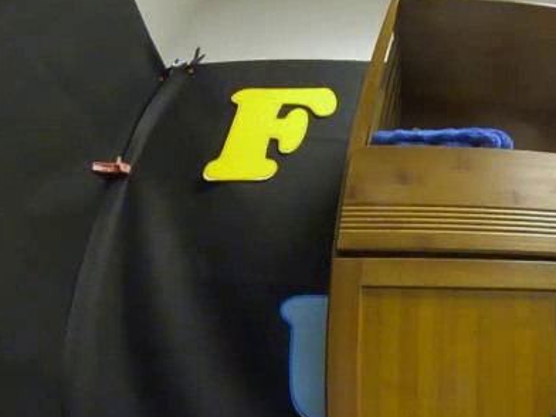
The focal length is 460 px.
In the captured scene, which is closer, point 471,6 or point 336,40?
point 471,6

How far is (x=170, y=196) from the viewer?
3.663 feet

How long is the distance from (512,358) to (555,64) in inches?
28.03

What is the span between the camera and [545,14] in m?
0.676

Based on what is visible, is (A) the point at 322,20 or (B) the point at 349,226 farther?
(A) the point at 322,20

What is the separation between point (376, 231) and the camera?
49.7cm

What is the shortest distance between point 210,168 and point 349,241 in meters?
0.700

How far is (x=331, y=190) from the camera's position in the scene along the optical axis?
1044mm

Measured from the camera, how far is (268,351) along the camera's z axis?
91.2cm

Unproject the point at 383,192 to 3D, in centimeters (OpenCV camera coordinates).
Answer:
(12.1, -2.1, 52.0)

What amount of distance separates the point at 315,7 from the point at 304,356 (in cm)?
132.7

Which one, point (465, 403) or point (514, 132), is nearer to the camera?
point (465, 403)

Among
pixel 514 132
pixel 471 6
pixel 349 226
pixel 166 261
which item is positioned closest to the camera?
pixel 349 226

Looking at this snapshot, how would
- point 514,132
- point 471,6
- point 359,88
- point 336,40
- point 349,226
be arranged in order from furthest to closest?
point 336,40, point 359,88, point 514,132, point 471,6, point 349,226

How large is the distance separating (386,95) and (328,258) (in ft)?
1.333

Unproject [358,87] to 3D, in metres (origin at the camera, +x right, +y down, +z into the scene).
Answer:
(0.183, -0.373, 1.204)

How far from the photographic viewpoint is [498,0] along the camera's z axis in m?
0.693

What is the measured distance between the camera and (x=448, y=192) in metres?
0.493

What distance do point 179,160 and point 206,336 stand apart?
492mm

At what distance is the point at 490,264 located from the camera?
436 mm

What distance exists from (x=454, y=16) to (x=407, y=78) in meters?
0.214

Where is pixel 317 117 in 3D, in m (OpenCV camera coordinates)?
(0.081, -0.262, 1.162)

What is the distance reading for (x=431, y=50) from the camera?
853mm
